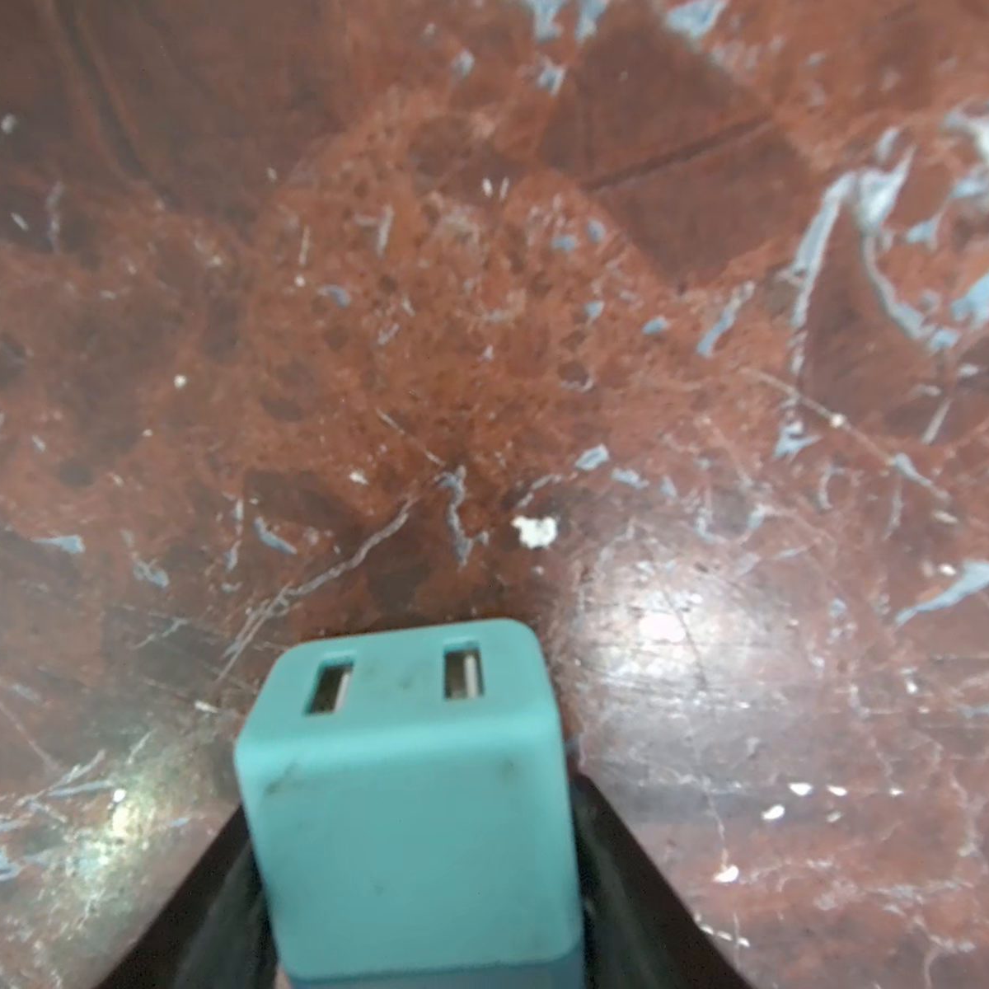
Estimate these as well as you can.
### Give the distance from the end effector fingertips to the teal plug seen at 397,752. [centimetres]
About 3.7 centimetres straight-line.

